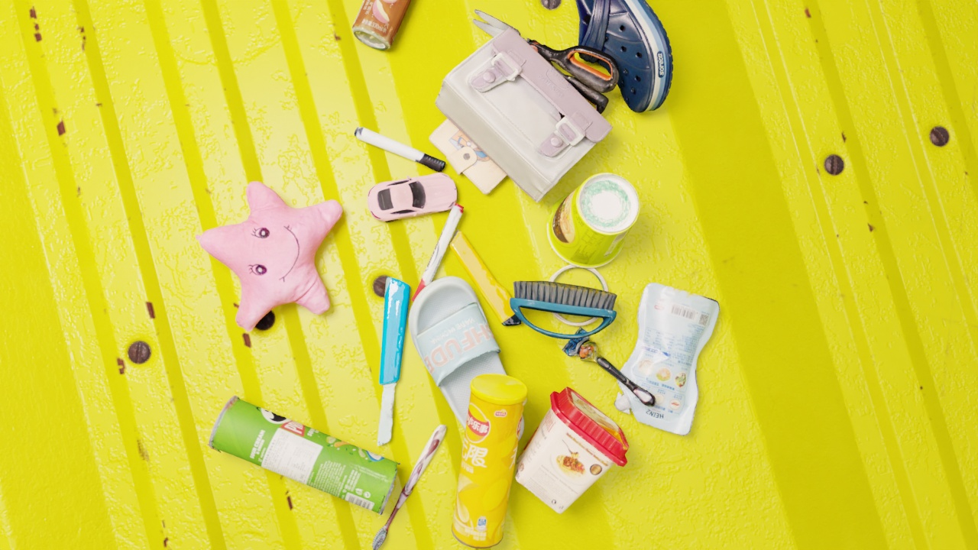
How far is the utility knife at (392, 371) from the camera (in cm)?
94.1
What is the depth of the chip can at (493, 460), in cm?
88.3
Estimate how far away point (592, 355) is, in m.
0.93
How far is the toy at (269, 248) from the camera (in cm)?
91.0
